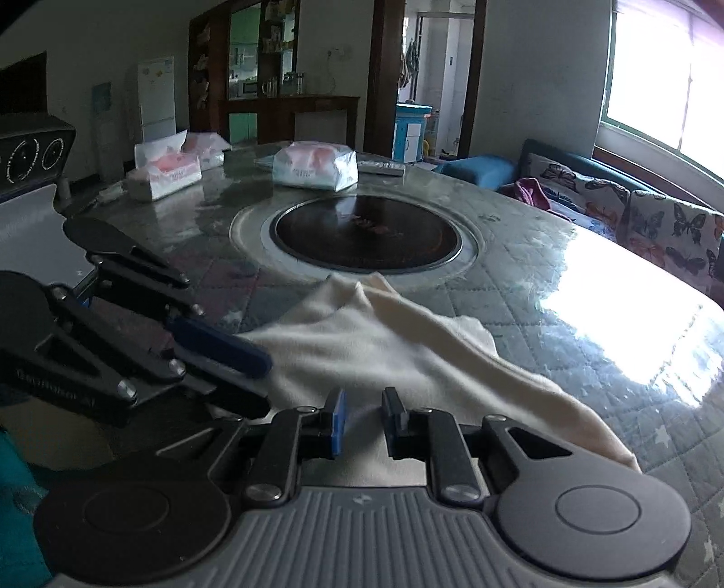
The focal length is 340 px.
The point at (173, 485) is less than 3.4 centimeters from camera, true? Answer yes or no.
No.
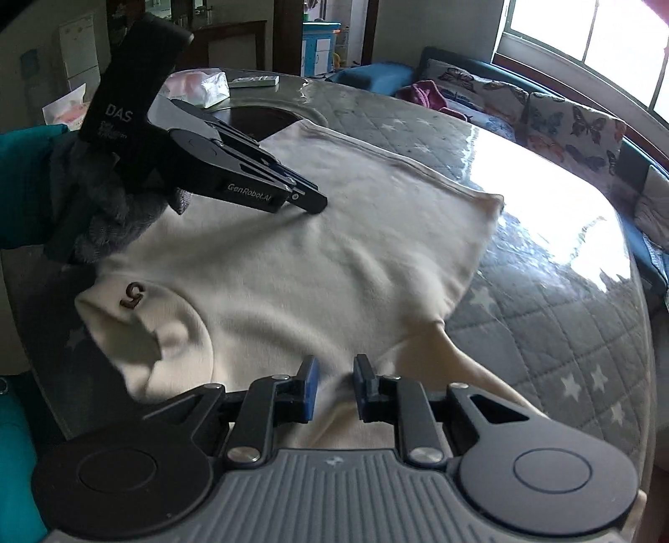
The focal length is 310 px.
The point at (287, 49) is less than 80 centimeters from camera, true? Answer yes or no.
No.
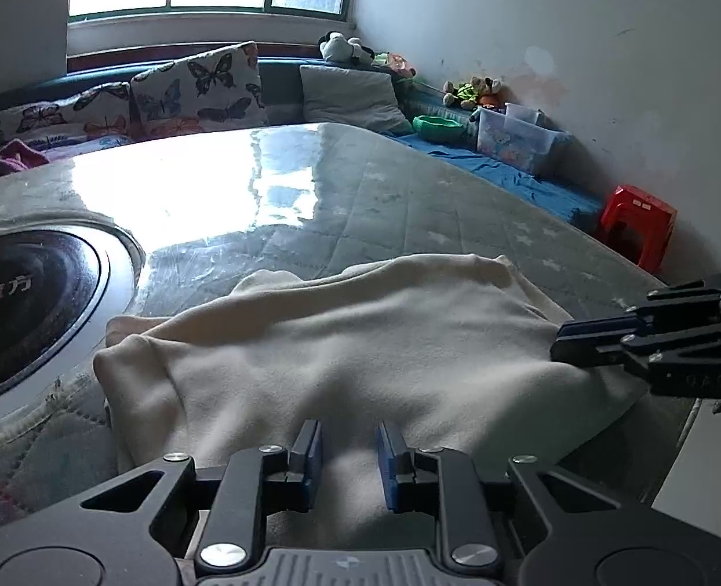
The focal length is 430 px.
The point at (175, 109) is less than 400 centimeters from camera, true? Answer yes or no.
Yes.
